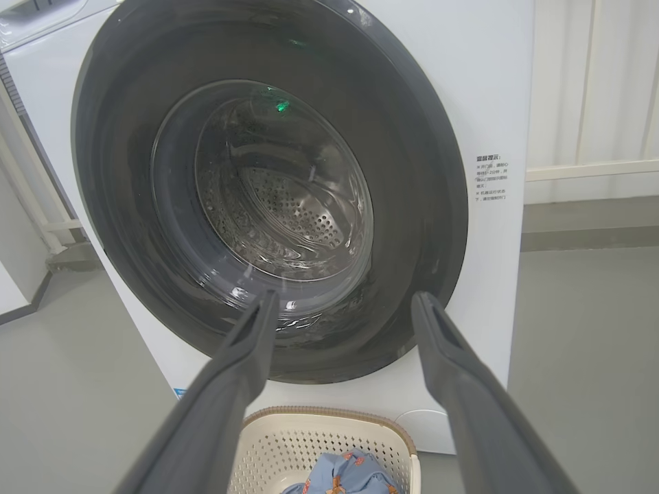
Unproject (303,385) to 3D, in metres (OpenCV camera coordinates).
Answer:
(-0.041, 0.219, 0.527)

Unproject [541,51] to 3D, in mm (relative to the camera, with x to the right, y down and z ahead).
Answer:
(573, -532, 888)

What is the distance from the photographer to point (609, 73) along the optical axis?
0.879 meters

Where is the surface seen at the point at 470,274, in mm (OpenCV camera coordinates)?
(157, 32, 375)

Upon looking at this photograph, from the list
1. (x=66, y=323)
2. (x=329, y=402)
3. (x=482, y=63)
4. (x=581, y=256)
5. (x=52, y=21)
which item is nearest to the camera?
(x=482, y=63)

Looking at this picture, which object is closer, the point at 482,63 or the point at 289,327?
the point at 482,63

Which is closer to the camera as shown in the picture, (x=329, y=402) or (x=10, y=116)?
(x=329, y=402)

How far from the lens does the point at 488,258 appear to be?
0.361 metres

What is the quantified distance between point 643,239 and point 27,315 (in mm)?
2122

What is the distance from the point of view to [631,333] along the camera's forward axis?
696 millimetres

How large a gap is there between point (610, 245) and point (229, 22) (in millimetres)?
1172

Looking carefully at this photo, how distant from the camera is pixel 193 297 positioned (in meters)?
0.472

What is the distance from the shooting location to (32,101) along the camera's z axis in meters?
0.412

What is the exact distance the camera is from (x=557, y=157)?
1009mm

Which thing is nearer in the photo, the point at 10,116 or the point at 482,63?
the point at 482,63

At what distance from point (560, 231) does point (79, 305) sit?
65.26 inches

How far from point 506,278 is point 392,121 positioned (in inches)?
8.42

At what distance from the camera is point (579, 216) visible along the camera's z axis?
103.9 centimetres

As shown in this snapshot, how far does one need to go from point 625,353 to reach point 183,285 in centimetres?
83.7

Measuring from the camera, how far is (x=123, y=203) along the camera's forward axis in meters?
0.431

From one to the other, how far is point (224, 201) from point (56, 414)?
2.456ft

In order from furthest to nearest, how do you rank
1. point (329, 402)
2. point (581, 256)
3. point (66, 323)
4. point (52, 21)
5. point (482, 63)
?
point (66, 323) → point (581, 256) → point (329, 402) → point (52, 21) → point (482, 63)

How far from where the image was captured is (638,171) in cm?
94.9
